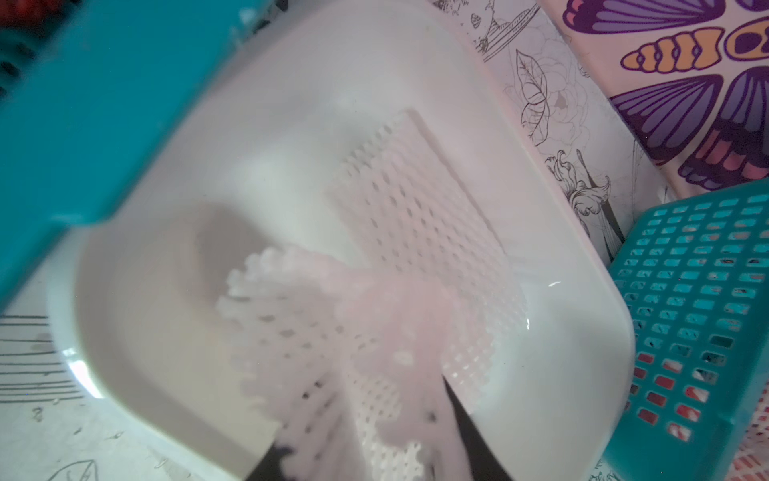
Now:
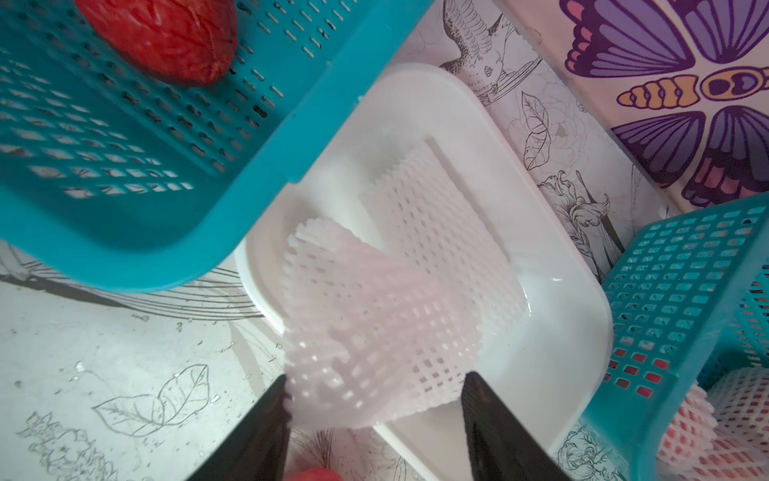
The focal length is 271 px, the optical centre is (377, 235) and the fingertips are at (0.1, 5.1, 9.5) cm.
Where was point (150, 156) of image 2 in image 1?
out of view
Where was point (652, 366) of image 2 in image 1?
[684, 395]
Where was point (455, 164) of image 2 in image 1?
[446, 146]
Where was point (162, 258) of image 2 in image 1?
out of view
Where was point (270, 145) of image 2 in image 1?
out of view
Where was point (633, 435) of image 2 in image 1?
out of view
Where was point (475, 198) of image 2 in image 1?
[470, 191]
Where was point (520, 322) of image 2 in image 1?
[519, 333]
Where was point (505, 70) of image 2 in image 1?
[496, 20]
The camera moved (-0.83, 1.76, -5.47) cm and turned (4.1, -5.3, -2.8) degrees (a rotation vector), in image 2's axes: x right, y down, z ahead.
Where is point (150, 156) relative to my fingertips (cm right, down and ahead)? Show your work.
Same point in image 1: out of view, so can't triangulate
Depth ≈ 16.1 cm
Right of the camera ≈ -13.5 cm
Down from the camera ≈ -4.4 cm
From the fingertips = (right, down, depth) - fingertips = (-13.5, -4.4, 16.1) - (0.1, 5.1, 9.5) = (-13.6, -9.5, 6.6) cm
Between the fingers? no
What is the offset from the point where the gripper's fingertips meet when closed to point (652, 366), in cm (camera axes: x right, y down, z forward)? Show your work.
Same point in image 1: (684, 395)
Lens distortion: small
Corrected for the turn = (684, 395) rotated by (-4.1, 5.3, 2.8) degrees = (757, 464)
Shift in x = 757 - 652 = 105 px
Pixels from centre = 757 - 377 = 380 px
Depth = (focal length × move right - pixels from centre × move ahead) / shift = (271 × (-0.83) - 380 × (-5.47)) / 105 = (-224.93 - (-2078.6)) / 105 = 1853.67 / 105 = 17.7 cm
Right of the camera ≈ 18.0 cm
Down from the camera ≈ 8.0 cm
From the fingertips = (right, down, depth) - fingertips = (18.0, 8.0, 17.7) - (0.1, 5.1, 9.5) = (17.9, 2.9, 8.2) cm
Between the fingers? no
